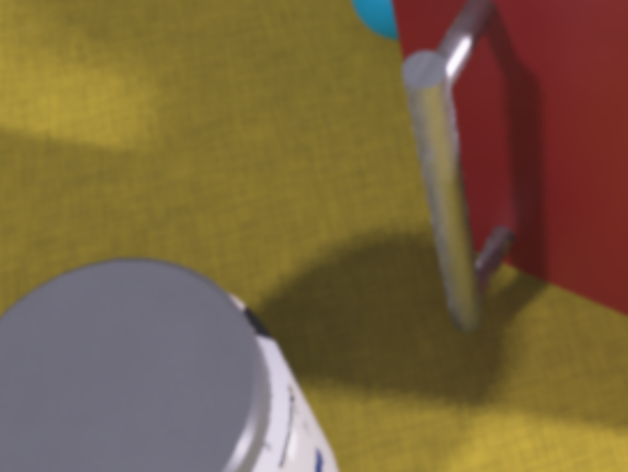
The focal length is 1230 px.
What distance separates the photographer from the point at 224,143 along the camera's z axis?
19.40 inches

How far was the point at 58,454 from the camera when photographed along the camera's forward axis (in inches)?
12.75

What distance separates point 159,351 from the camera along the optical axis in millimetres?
332

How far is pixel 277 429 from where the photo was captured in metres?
0.335

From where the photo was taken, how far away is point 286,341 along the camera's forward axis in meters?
0.450
